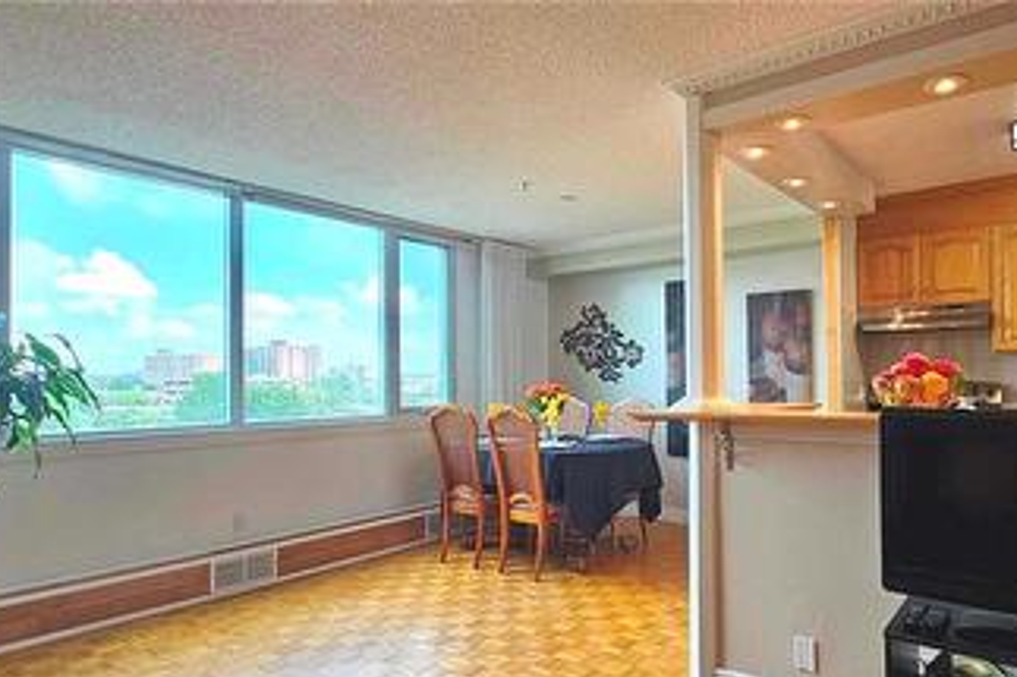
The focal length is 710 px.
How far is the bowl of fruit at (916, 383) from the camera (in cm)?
224.0
